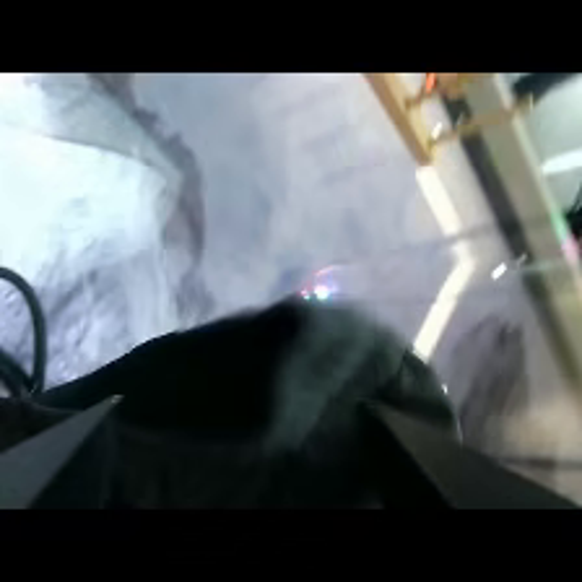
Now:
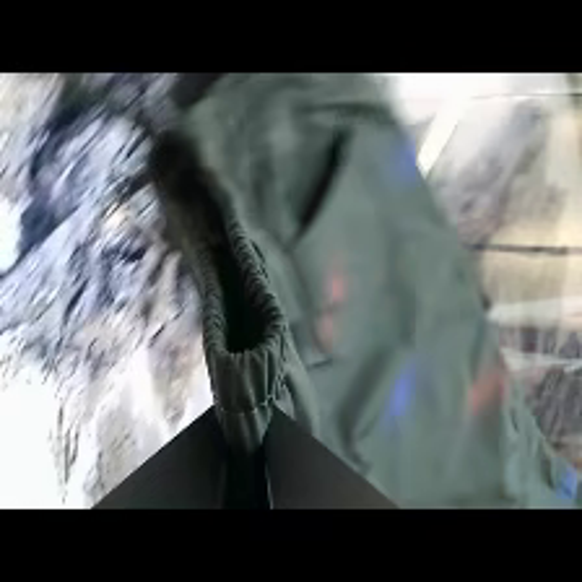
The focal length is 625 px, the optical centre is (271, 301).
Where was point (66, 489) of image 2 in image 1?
out of view
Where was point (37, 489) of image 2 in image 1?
out of view
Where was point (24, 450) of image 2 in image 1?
out of view
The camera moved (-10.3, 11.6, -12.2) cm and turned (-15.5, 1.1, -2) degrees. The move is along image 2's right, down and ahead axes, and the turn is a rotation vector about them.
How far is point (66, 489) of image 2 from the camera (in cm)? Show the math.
Match in image 1: out of view, so can't triangulate
Depth by eye ≈ 33.1 cm
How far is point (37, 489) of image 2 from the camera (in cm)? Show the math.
Match in image 1: out of view, so can't triangulate
Depth by eye ≈ 32.1 cm
